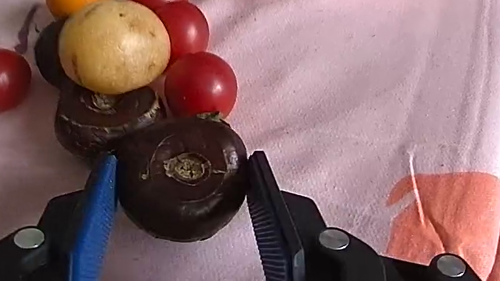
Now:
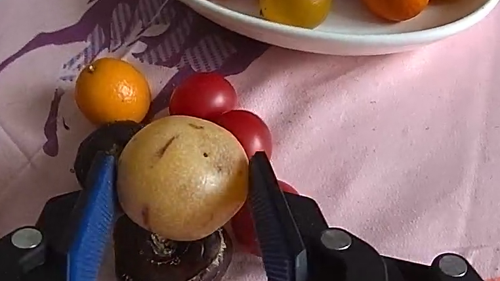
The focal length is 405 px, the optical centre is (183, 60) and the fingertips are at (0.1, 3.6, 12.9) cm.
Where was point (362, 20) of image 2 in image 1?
out of view
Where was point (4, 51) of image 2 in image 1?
out of view
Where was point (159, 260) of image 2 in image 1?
[96, 109]
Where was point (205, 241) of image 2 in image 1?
[136, 97]
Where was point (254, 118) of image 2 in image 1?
[194, 9]
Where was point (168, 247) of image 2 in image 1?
[106, 101]
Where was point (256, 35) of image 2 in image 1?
out of view
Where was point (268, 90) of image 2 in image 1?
out of view
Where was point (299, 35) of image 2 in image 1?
out of view
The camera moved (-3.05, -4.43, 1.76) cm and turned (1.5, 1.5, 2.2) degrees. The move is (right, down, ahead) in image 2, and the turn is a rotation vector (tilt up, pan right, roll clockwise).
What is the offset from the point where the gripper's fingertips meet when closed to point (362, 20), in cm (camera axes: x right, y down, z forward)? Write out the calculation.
In image 1: out of view, so can't triangulate
Depth ≈ 21.7 cm
Right of the camera ≈ 10.3 cm
Down from the camera ≈ -2.3 cm
From the fingertips = (right, down, depth) − fingertips = (10.3, -2.3, 21.7) − (0.1, 3.6, 12.9) = (10.2, -5.9, 8.8) cm
Between the fingers? no
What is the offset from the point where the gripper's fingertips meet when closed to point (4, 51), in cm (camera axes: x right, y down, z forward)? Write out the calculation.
In image 1: out of view, so can't triangulate
Depth ≈ 27.0 cm
Right of the camera ≈ -12.8 cm
Down from the camera ≈ -0.6 cm
From the fingertips = (right, down, depth) − fingertips = (-12.8, -0.6, 27.0) − (0.1, 3.6, 12.9) = (-12.9, -4.2, 14.1) cm
Between the fingers? no
